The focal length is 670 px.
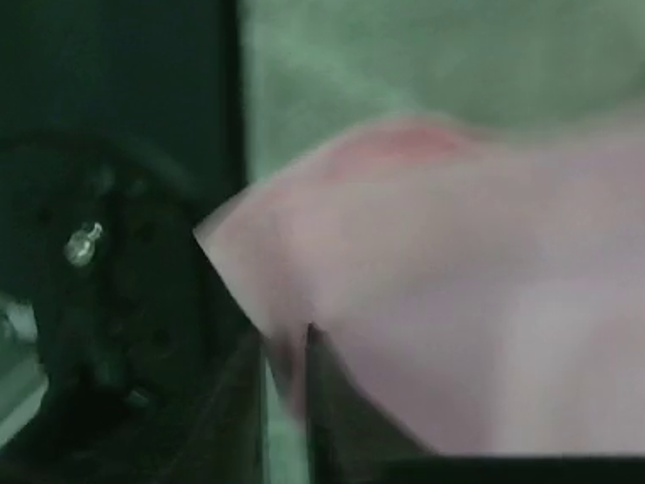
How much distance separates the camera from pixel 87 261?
0.762 ft

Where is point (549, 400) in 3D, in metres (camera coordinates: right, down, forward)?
(0.064, 0.045, 0.188)

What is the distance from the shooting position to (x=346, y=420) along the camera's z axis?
9.1cm

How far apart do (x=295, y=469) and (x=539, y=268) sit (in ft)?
0.422

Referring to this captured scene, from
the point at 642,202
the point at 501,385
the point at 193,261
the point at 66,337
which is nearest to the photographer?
the point at 642,202

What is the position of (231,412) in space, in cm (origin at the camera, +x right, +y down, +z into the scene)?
(-1.3, 2.5, 9.7)

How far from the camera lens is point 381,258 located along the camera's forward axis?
17.5 cm

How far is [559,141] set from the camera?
171 millimetres

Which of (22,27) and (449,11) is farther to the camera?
(22,27)

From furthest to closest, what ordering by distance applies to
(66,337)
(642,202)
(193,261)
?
(66,337) > (193,261) > (642,202)

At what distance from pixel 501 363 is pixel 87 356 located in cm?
15.4

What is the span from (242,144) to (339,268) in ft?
0.176

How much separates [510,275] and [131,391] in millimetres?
146

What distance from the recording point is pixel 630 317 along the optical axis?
0.573 feet

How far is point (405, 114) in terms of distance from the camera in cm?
18.3

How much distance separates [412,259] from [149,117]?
0.093 m

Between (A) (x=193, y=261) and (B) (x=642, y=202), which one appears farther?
(A) (x=193, y=261)

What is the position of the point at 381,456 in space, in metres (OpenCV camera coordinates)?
(0.007, 0.025, 0.078)

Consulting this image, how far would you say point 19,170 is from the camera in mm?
229

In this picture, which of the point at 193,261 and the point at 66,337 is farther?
the point at 66,337

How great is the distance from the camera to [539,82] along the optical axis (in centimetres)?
17.0

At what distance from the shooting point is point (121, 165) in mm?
216

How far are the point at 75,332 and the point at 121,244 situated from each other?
4.7 cm
